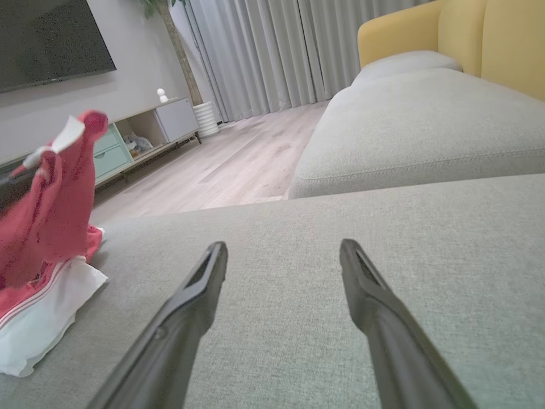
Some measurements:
**Determine whether the TV cabinet @ (x=143, y=142) is positioned farther from the camera than the garment @ (x=41, y=227). Yes or no?**
yes

**How far is point (x=250, y=91) from where the picture was taken? Round it. Tell me briefly.**
It's about 3.7 m away.

**How far does the TV cabinet @ (x=143, y=142) sit from the garment @ (x=41, y=227)? Round it. Tell me briefly.**
Somewhere around 2.6 m.

**farther from camera: point (x=510, y=308) than point (x=364, y=103)? Yes or no?**
no

**Give an estimate of the distance between point (x=510, y=308) and point (x=222, y=94). Round it. Tell me briefly.**
~4.1 m

**Report the depth value at point (x=36, y=131). Round it. Tell me briefly.**
I'd say 2.0 m.

**distance camera point (x=194, y=109)
Round it. Tell me briefly.**
It's 3.2 m away.

**Assess if point (x=300, y=246) is at a larger distance from the camera than point (x=222, y=94). Yes or no?**
no

